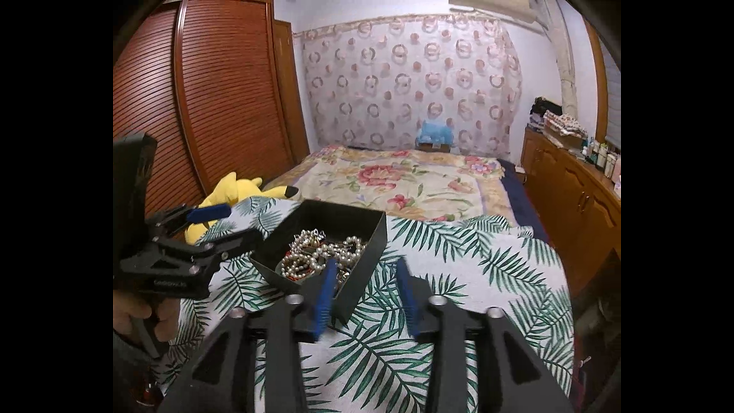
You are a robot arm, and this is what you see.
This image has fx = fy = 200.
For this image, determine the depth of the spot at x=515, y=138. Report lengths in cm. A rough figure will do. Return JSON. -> {"estimate_cm": 146}
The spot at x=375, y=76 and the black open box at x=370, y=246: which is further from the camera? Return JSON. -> {"estimate": "spot at x=375, y=76"}
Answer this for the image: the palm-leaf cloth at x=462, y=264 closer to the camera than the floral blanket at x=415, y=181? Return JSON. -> {"estimate": true}
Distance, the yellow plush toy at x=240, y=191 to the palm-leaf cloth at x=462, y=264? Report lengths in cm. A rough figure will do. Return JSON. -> {"estimate_cm": 77}
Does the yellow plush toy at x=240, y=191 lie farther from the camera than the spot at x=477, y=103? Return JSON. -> {"estimate": false}
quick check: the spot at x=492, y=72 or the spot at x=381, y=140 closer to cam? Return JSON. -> {"estimate": "spot at x=492, y=72"}
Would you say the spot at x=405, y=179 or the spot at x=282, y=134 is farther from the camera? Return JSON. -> {"estimate": "spot at x=282, y=134"}
